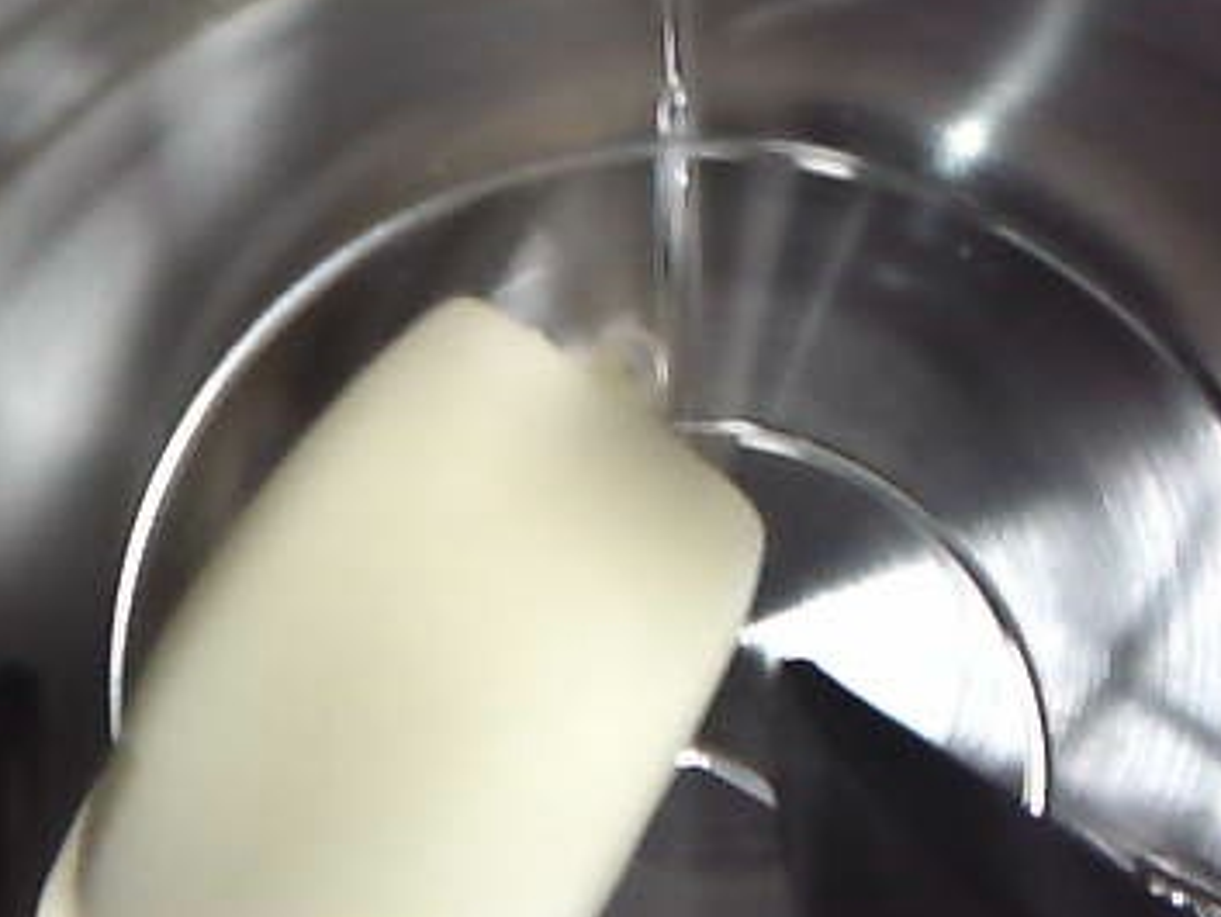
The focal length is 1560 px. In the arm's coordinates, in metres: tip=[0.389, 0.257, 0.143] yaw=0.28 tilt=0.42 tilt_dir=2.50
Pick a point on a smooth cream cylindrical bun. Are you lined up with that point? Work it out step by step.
Smooth cream cylindrical bun: at (406, 863)
Spot straight below the gripper: (410, 716)
Gap right in the image: about 0.005 m
Gap up in the image: about -0.005 m
Image right, in the arm's axes = (cos(yaw), sin(yaw)) = (cos(0.28), sin(0.28)) = (0.961, 0.276)
Image up, in the arm's axes = (-sin(yaw), cos(yaw)) = (-0.276, 0.961)
Move = gap right * image right + gap up * image up = 0.005 * (0.961, 0.276) + (-0.005) * (-0.276, 0.961) = (0.006, -0.003) m
Goal = tip + move = (0.389, 0.257) + (0.006, -0.003) = (0.395, 0.254) m
Length of the move = sqrt(0.006^2 + (-0.003)^2) = 0.007 m
Lined up (within 0.02 m)? 0.007 < 0.02, so yes
